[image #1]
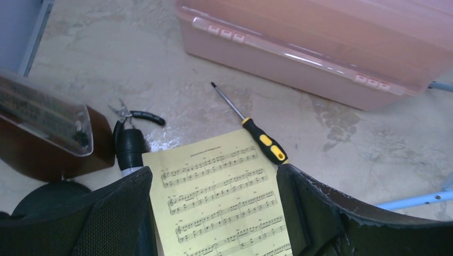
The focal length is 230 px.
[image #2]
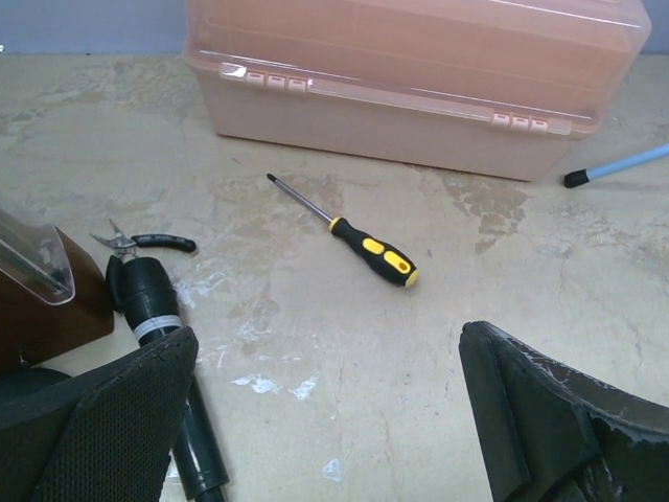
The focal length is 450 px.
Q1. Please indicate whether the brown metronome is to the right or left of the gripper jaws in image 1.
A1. Left.

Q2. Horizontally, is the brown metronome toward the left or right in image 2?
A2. Left.

